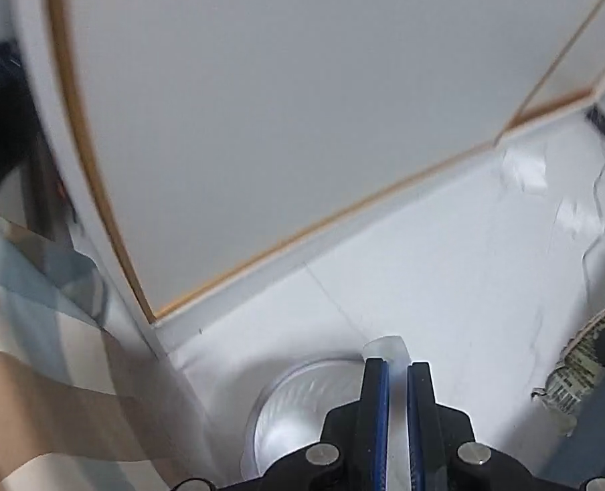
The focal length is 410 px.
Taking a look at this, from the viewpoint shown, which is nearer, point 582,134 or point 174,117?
point 174,117

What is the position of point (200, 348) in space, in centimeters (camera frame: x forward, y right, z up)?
(61.7, -16.3, -15.5)

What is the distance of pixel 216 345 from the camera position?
623 mm

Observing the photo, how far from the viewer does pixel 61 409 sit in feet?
0.684

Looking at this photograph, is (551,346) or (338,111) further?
(551,346)

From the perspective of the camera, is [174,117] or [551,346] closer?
[174,117]

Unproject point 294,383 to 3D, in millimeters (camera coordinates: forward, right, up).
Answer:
(392, -12, -135)

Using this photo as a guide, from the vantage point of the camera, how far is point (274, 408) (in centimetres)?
38.1

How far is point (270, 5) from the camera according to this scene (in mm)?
242

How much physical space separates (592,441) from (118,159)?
720 mm

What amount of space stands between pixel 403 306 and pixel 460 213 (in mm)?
276

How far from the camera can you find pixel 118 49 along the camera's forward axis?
20.2 centimetres

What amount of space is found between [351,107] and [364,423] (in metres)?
0.380

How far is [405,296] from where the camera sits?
0.717m

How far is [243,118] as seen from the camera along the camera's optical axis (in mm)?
325

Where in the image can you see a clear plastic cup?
[298,419]

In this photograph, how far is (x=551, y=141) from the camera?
1.065 metres

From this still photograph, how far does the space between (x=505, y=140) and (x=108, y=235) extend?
0.869 meters
